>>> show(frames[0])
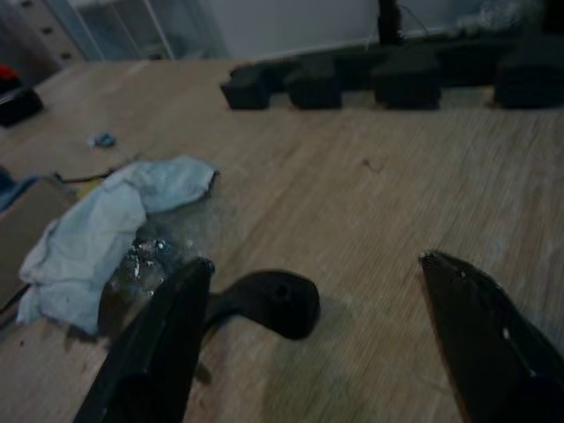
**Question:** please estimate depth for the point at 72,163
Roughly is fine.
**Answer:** 35 centimetres

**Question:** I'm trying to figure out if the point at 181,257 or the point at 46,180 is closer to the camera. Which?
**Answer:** the point at 181,257

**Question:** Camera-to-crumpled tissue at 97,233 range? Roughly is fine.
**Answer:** 20 centimetres

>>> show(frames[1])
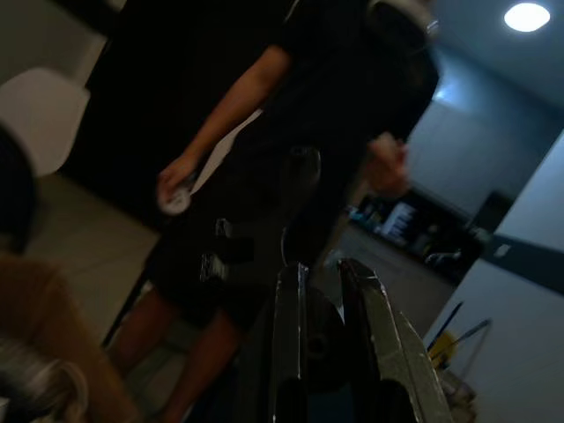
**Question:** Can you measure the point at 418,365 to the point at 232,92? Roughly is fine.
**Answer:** 90 centimetres

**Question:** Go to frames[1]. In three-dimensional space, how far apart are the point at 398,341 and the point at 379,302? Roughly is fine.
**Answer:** 1 centimetre

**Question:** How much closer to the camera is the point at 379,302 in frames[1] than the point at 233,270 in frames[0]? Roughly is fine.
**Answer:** 10 centimetres

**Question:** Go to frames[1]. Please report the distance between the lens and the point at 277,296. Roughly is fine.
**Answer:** 9 centimetres

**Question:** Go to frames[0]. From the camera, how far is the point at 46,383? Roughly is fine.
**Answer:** 18 centimetres

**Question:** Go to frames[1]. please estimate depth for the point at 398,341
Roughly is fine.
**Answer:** 7 centimetres

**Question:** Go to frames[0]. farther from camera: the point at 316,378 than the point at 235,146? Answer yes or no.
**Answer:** no

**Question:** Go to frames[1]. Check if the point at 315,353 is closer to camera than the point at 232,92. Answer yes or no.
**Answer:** yes

